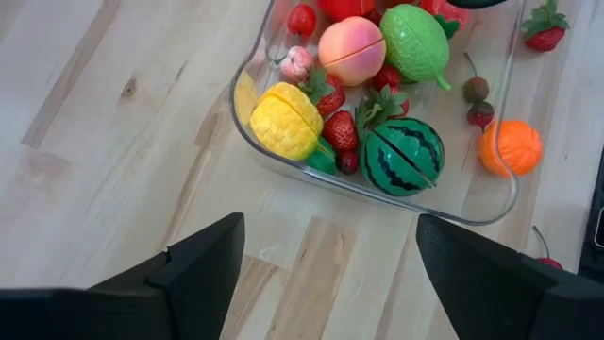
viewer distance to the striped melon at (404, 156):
219 mm.
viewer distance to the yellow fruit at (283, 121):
213 mm.
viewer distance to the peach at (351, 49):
229 mm.
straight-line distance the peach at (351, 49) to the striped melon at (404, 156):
89 mm.
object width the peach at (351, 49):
52 mm.
